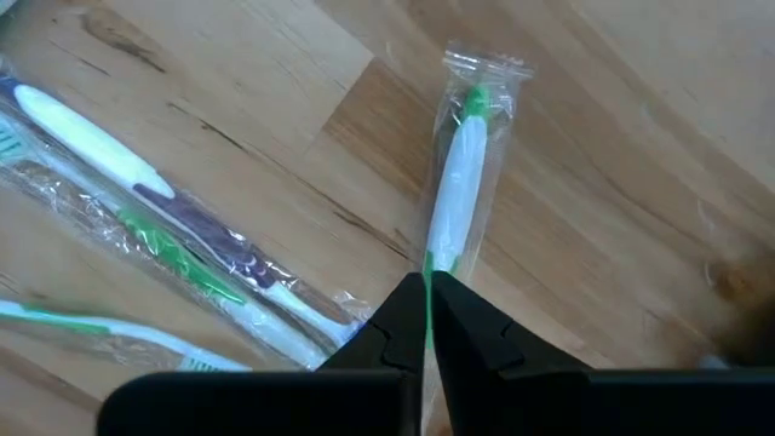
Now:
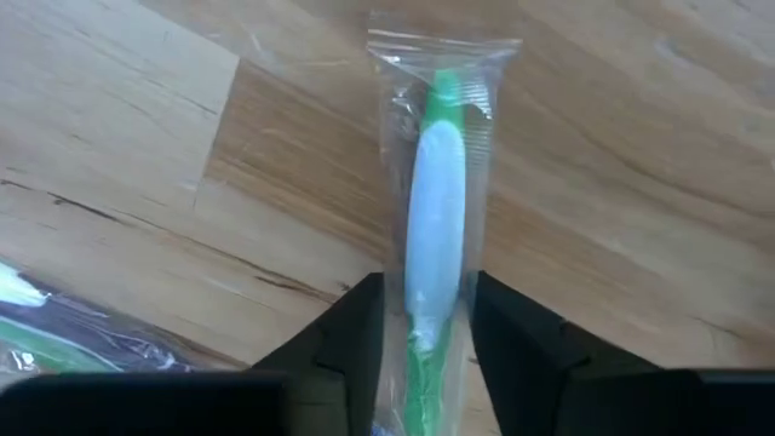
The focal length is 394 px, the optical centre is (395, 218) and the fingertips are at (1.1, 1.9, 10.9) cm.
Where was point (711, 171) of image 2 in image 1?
[661, 198]
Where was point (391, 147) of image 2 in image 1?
[441, 128]
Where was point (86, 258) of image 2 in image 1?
[210, 172]
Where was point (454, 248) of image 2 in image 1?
[469, 208]
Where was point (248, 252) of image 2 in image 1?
[334, 192]
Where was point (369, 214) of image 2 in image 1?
[424, 178]
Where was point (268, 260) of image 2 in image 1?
[346, 201]
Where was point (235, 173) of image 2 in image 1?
[345, 134]
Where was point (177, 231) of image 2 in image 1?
[285, 166]
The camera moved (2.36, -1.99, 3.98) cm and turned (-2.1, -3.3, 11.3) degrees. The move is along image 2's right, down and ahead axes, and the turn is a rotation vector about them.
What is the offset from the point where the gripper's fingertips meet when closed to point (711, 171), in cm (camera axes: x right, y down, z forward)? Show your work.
Same point in image 1: (661, 198)
Lens distortion: small
With the camera's turn undone = (661, 198) rotated by (2.1, 3.3, -11.3) degrees = (686, 126)
Disparity in y = 126 - 171 = -45 px
Pixels from centre = 126 - 218 = -92 px
Depth = (focal length · move down - pixels from centre · move ahead) / disparity = (394 · (-1.99) - (-92) · 3.98) / (-45) = (-784.06 - (-366.16)) / (-45) = -417.9 / (-45) = 9.3 cm
Right of the camera = (x - centre x) · depth / focal length = (711 - 395) · 9.3 / 394 = 7.5 cm
Down from the camera = (y - centre y) · depth / focal length = (171 - 218) · 9.3 / 394 = -1.1 cm
Offset = (right, down, depth) - fingertips = (7.5, -1.1, 9.3) - (1.1, 1.9, 10.9) = (6.4, -3.0, -1.6) cm
Between the fingers? no
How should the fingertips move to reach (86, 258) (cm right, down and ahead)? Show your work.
Same point in image 1: (210, 172)
Lens distortion: small
With the camera's turn undone = (210, 172) rotated by (2.1, 3.3, -11.3) degrees = (230, 193)
Disparity in x = 230 - 86 = 144 px
Pixels from centre = 230 - 395 = -165 px
Depth = (focal length · move right - pixels from centre · move ahead) / disparity = (394 · 2.36 - (-165) · 3.98) / 144 = (929.84 - (-656.7)) / 144 = 1586.54 / 144 = 11.0 cm
Right of the camera ≈ -8.8 cm
Down from the camera ≈ 1.1 cm
Offset = (right, down, depth) - fingertips = (-8.8, 1.1, 11.0) - (1.1, 1.9, 10.9) = (-9.9, -0.8, 0.1) cm
Between the fingers? no
